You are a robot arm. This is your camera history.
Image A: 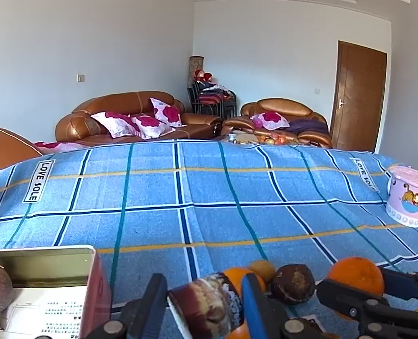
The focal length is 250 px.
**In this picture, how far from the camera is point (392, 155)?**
3.120m

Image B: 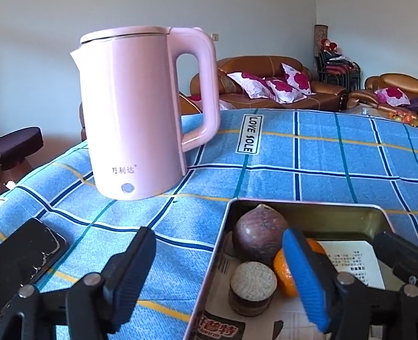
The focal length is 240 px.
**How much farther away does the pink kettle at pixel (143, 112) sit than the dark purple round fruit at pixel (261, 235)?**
0.096m

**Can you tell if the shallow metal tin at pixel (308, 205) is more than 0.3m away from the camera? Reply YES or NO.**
NO

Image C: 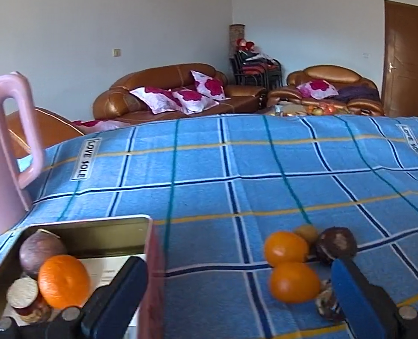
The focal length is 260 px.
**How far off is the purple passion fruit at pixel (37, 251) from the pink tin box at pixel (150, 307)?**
0.122m

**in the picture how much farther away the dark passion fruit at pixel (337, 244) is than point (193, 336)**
0.044m

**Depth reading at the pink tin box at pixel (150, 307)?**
0.149m

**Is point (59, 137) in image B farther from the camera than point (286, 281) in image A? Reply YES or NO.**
YES

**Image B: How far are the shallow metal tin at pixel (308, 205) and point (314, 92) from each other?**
3.181m

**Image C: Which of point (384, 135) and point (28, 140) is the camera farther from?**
point (384, 135)

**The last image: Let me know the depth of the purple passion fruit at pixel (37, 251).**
0.187m

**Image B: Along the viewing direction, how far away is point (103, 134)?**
0.273m

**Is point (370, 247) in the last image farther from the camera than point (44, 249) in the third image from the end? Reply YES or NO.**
YES

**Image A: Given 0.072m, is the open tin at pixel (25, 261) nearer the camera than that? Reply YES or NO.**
NO

